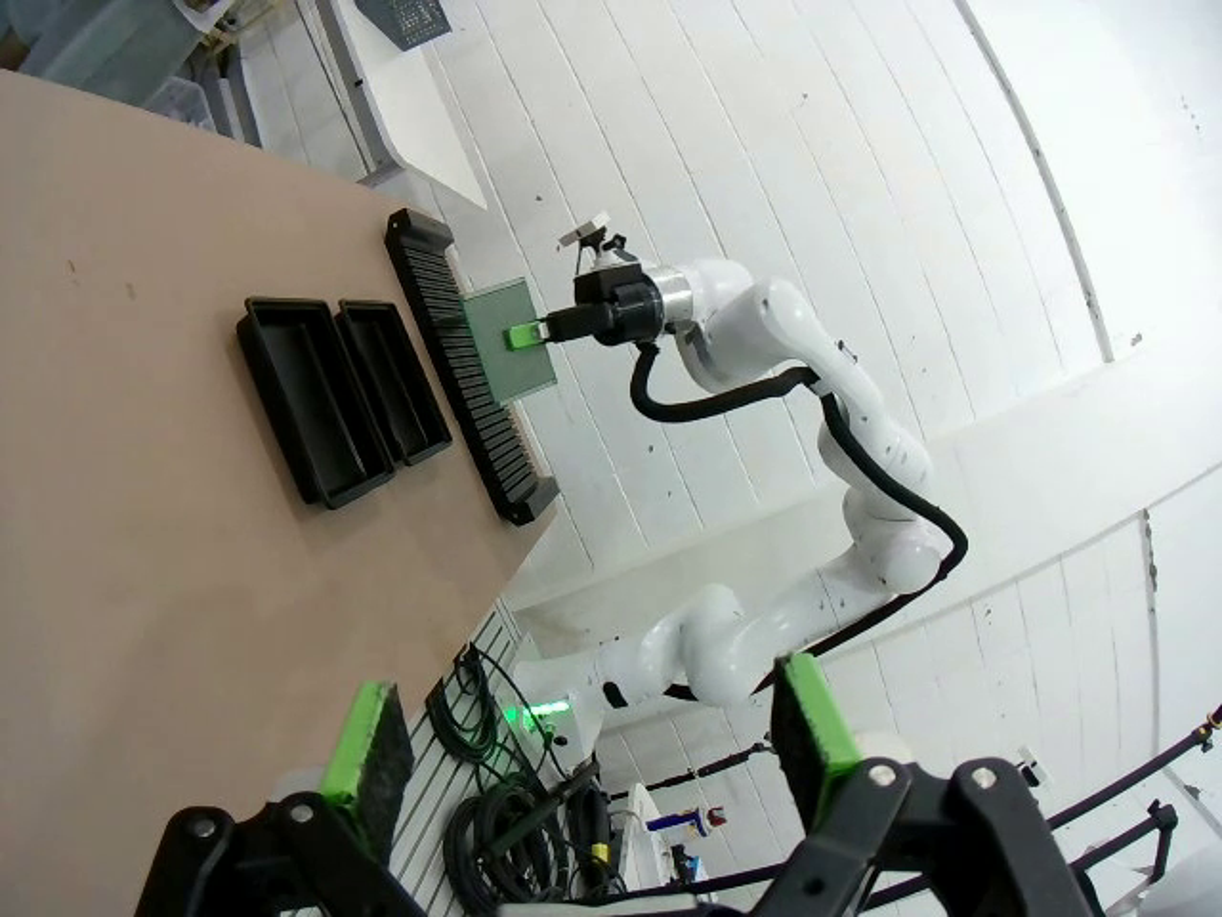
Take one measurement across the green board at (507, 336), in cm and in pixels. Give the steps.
Real size: about 11.4 cm
Edge pixels: (492, 289), (526, 395)
Size in pixels = sqrt((526 - 492)^2 + (395 - 289)^2) = 111 px
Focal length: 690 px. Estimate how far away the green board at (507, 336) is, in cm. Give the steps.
Distance = focal length * real size / size in pixels = 690 * 11.4 / 111 = 70.9 cm
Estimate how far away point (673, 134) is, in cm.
201.2
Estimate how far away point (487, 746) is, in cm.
92.3
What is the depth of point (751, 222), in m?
2.039
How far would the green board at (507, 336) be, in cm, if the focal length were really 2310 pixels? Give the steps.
Distance = focal length * real size / size in pixels = 2310 * 11.4 / 111 = 237.2 cm
